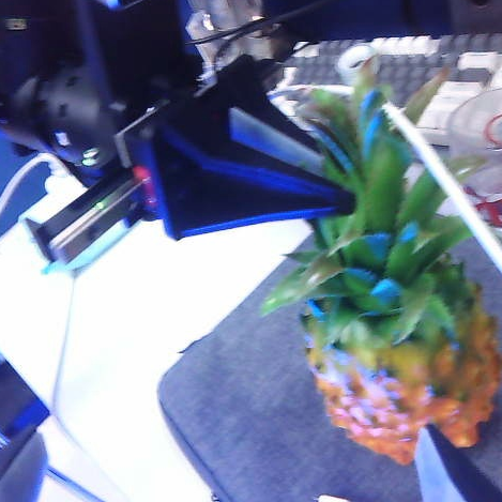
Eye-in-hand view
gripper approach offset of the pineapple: 0.104m
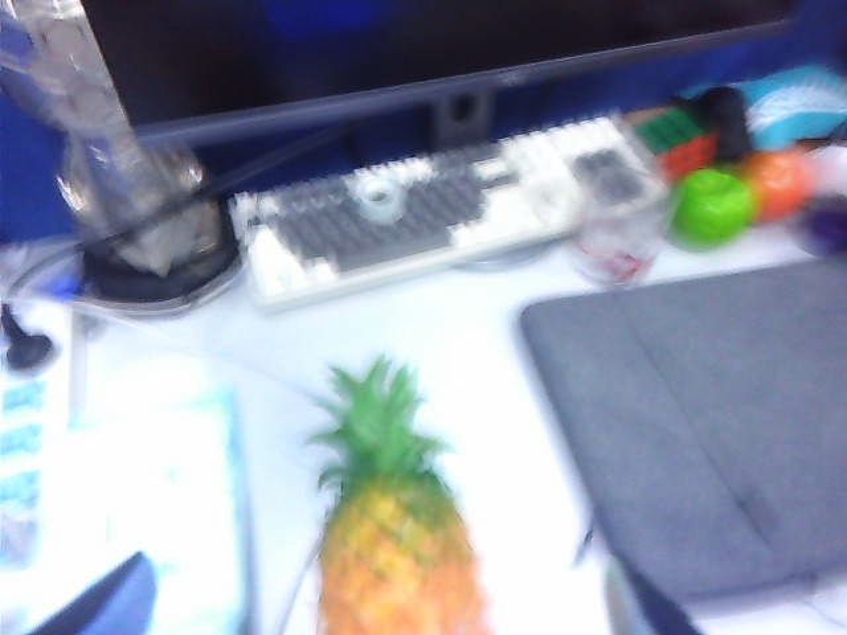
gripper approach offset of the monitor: 0.399m
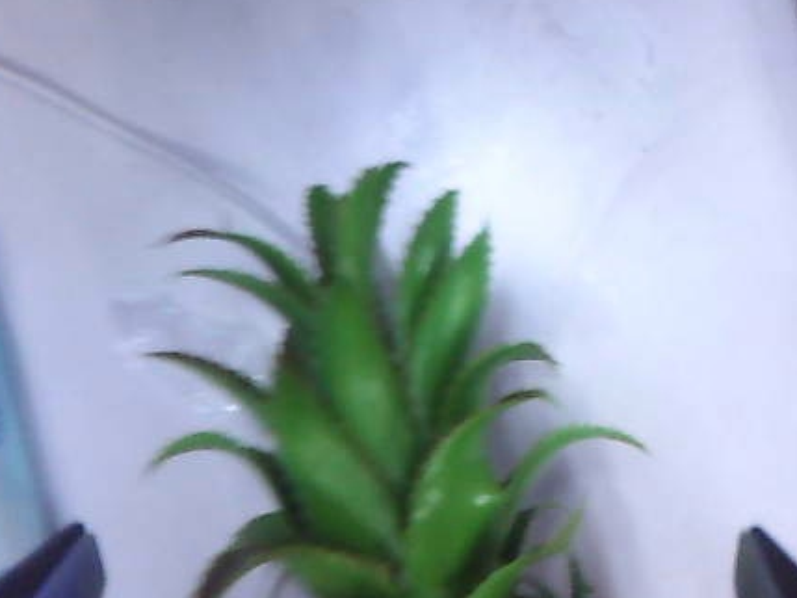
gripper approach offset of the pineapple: 0.053m
